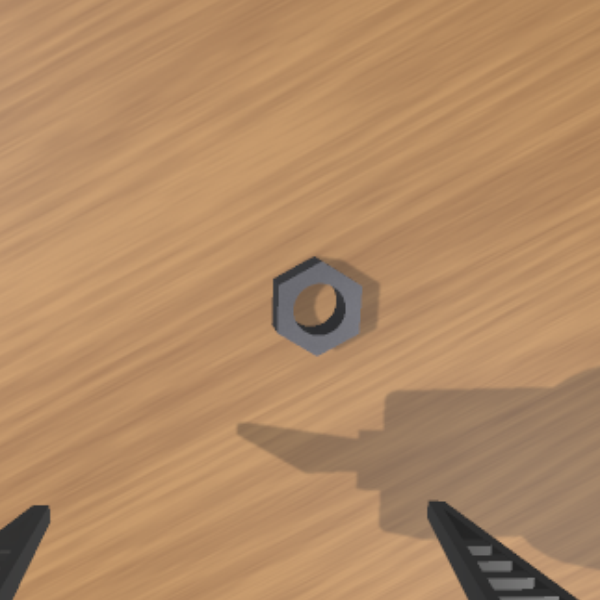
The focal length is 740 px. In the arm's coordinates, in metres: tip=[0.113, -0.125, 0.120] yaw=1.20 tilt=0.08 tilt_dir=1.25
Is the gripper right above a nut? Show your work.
Nut: at (335, 324)
Spot straight below the gripper: (218, 398)
Offset right in the image: about 0.037 m
Offset up in the image: about 0.026 m
Image right, in the arm's axes = (cos(yaw), sin(yaw)) = (cos(1.20), sin(1.20)) = (0.362, 0.932)
Image up, in the arm's axes = (-sin(yaw), cos(yaw)) = (-0.932, 0.362)
Move = offset right * image right + offset up * image up = 0.037 * (0.362, 0.932) + 0.026 * (-0.932, 0.362) = (-0.011, 0.044) m
New position = tip + move = (0.113, -0.125) + (-0.011, 0.044) = (0.102, -0.081) m
Distance to move = sqrt((-0.011)^2 + 0.044^2) = 0.045 m
Lined up (within 0.02 m)? 0.045 >= 0.02, so no
